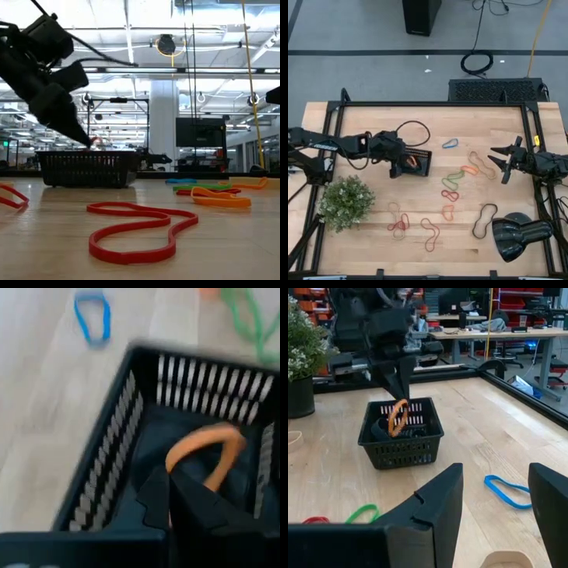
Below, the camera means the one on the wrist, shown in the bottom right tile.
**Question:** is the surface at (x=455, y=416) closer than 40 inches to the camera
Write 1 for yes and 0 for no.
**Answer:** 1

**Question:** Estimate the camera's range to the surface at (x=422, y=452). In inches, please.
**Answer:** 14.3 inches or so.

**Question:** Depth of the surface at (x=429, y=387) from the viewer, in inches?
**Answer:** Its depth is about 28.1 inches.

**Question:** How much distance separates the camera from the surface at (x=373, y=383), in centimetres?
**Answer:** 72.0 centimetres or so.

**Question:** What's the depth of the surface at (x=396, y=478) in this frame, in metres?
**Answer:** I'd estimate 0.357 metres.

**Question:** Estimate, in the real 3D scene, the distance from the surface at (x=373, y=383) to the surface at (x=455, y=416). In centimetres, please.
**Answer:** Just about 29.0 centimetres.

